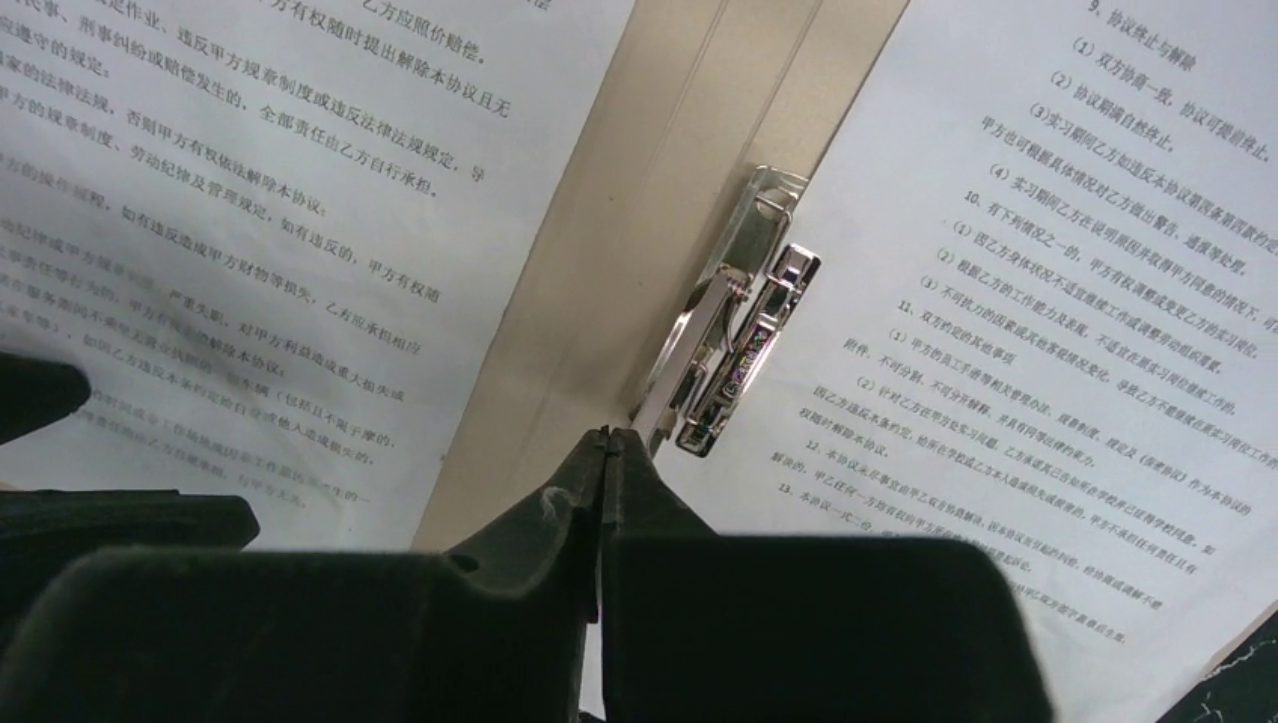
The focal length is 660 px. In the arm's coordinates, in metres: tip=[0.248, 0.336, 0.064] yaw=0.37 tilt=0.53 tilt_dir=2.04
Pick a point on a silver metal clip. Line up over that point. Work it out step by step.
Silver metal clip: at (760, 270)
Spot straight below the gripper: (620, 375)
Error right in the picture ≈ 0.039 m
Error up in the picture ≈ 0.032 m
Picture right, in the arm's axes = (cos(yaw), sin(yaw)) = (cos(0.37), sin(0.37)) = (0.932, 0.362)
Picture up, in the arm's axes = (-sin(yaw), cos(yaw)) = (-0.362, 0.932)
Move = error right × picture right + error up × picture up = 0.039 × (0.932, 0.362) + 0.032 × (-0.362, 0.932) = (0.025, 0.044) m
New position = tip + move = (0.248, 0.336) + (0.025, 0.044) = (0.273, 0.380) m
Length of the move = √(0.025² + 0.044²) = 0.051 m
Lined up before moving (within 0.02 m)? 0.051 ≥ 0.02, so no
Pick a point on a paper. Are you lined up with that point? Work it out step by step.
Paper: at (281, 161)
Spot straight below the gripper: (620, 375)
Error right in the picture ≈ -0.088 m
Error up in the picture ≈ 0.060 m
Picture right, in the arm's axes = (cos(yaw), sin(yaw)) = (cos(0.37), sin(0.37)) = (0.932, 0.362)
Picture up, in the arm's axes = (-sin(yaw), cos(yaw)) = (-0.362, 0.932)
Move = error right × picture right + error up × picture up = -0.088 × (0.932, 0.362) + 0.060 × (-0.362, 0.932) = (-0.104, 0.024) m
New position = tip + move = (0.248, 0.336) + (-0.104, 0.024) = (0.144, 0.360) m
Length of the move = √((-0.104)² + 0.024²) = 0.107 m
Lined up (within 0.02 m)? 0.107 ≥ 0.02, so no
